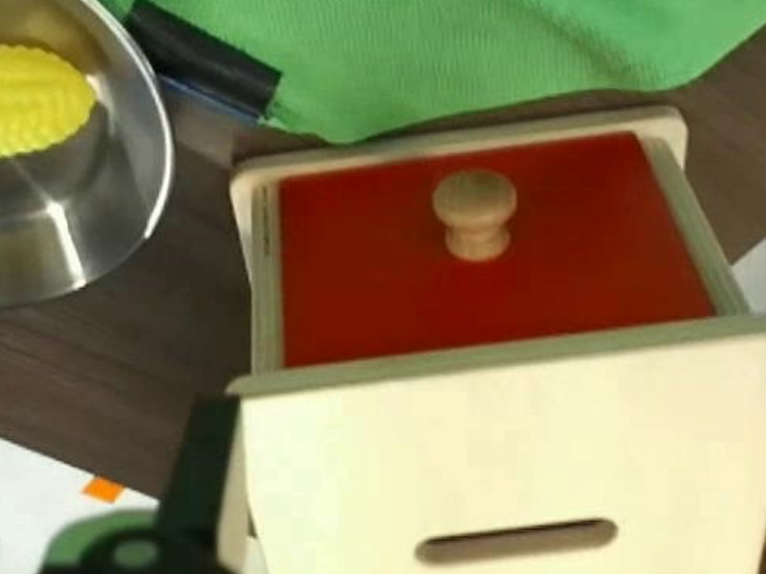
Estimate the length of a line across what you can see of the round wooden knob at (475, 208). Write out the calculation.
Physical size ≈ 2.6 cm
Endpoints: (475, 170), (475, 260)
Size in pixels = 260 - 170 = 90 px
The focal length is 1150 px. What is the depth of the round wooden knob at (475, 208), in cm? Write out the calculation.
Depth = focal length · physical size / size in pixels = 1150 · 2.6 / 90 = 33.2 cm
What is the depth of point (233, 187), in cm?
37.9
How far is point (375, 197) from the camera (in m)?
0.365
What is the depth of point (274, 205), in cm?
37.1
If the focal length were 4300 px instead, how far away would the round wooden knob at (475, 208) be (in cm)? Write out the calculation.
Depth = focal length · physical size / size in pixels = 4300 · 2.6 / 90 = 124.2 cm
